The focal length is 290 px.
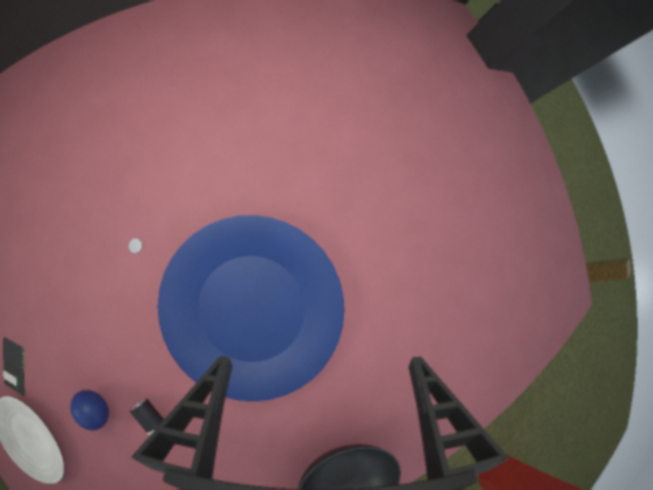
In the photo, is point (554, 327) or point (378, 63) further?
point (554, 327)

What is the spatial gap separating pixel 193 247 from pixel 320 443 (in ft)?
1.07

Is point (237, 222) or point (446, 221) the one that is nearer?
point (237, 222)

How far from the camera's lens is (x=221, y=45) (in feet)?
1.26

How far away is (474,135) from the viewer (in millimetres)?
512

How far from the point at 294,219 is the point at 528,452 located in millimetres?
2266

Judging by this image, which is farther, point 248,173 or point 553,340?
point 553,340

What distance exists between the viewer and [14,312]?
238 millimetres

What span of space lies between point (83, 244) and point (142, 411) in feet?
0.77

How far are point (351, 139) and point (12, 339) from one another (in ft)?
2.07

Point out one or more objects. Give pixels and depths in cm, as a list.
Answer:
- card (18, 362): 22.7 cm
- plate (252, 305): 34.8 cm
- bowl (353, 468): 35.1 cm
- ball (89, 410): 22.4 cm
- battery (146, 415): 26.3 cm
- coin (135, 245): 31.5 cm

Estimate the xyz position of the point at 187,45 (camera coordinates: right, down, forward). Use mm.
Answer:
(-236, -342, 368)

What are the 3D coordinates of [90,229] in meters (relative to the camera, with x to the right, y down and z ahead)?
(-0.321, -0.021, 0.299)

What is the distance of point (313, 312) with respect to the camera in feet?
1.20

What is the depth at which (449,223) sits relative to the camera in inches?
18.01

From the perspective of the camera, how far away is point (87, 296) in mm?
287

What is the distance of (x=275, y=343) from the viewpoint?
0.35 meters

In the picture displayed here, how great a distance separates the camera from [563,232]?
0.58m
